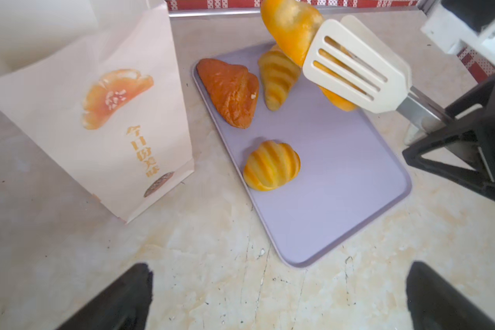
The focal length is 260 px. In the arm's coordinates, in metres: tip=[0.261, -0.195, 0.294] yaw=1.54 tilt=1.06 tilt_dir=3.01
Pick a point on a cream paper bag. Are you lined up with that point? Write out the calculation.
Cream paper bag: pixel (32, 0)
Where the gripper would land if lowered vertically: (234, 307)
Gap right in the image ≈ -0.251 m
Gap up in the image ≈ 0.262 m
Image right, in the arm's axes = (cos(yaw), sin(yaw)) = (cos(1.54), sin(1.54)) = (0.031, 1.000)
Image up, in the arm's axes = (-sin(yaw), cos(yaw)) = (-1.000, 0.031)
Move = gap right * image right + gap up * image up = -0.251 * (0.031, 1.000) + 0.262 * (-1.000, 0.031) = (-0.270, -0.243) m
New position = tip + move = (0.261, -0.195) + (-0.270, -0.243) = (-0.009, -0.438) m
Distance to move = sqrt((-0.270)^2 + (-0.243)^2) = 0.363 m
Lined up (within 0.02 m)? 0.363 >= 0.02, so no
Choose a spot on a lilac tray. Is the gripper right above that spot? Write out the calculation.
Lilac tray: pixel (352, 181)
Where the gripper would land if lowered vertically: (234, 307)
Gap right in the image ≈ 0.183 m
Gap up in the image ≈ 0.166 m
Image right, in the arm's axes = (cos(yaw), sin(yaw)) = (cos(1.54), sin(1.54)) = (0.031, 1.000)
Image up, in the arm's axes = (-sin(yaw), cos(yaw)) = (-1.000, 0.031)
Move = gap right * image right + gap up * image up = 0.183 * (0.031, 1.000) + 0.166 * (-1.000, 0.031) = (-0.160, 0.188) m
New position = tip + move = (0.261, -0.195) + (-0.160, 0.188) = (0.101, -0.007) m
Distance to move = sqrt((-0.160)^2 + 0.188^2) = 0.247 m
Lined up (within 0.02 m)? 0.247 >= 0.02, so no
